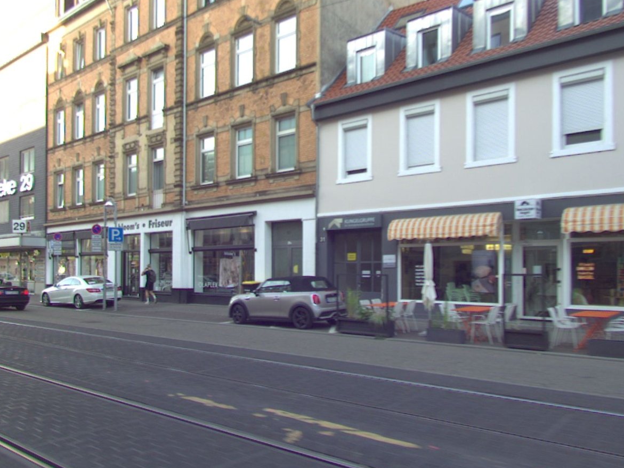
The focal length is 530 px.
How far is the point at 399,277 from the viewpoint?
1754 centimetres

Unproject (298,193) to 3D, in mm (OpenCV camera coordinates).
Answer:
(-529, -1441, 19905)

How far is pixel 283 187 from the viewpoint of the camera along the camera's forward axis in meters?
20.7

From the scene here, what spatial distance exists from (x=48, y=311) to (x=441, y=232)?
632 inches

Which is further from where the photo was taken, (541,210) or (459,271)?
(459,271)

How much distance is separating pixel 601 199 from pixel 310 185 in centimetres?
926

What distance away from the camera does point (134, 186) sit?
2685 centimetres

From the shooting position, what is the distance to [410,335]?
13226 millimetres

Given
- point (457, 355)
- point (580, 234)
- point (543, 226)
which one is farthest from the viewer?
point (543, 226)

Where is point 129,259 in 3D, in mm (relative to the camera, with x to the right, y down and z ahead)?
(-9858, 1348, 27887)

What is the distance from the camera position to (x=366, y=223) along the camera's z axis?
1818cm

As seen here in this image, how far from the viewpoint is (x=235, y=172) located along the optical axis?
22.5m

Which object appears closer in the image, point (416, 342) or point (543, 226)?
point (416, 342)

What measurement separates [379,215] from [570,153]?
5728mm

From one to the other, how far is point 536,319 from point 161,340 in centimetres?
1081

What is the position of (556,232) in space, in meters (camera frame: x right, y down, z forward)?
(7.34, -0.04, 16.83)

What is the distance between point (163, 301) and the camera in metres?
24.5

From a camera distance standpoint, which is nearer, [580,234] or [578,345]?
[578,345]

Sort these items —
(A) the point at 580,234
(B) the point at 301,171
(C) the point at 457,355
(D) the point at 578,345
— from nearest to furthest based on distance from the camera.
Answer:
(C) the point at 457,355 < (D) the point at 578,345 < (A) the point at 580,234 < (B) the point at 301,171

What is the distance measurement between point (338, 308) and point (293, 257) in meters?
7.10

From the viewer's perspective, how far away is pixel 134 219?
85.9 ft

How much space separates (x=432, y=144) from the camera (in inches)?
681

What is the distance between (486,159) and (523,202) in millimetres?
1824
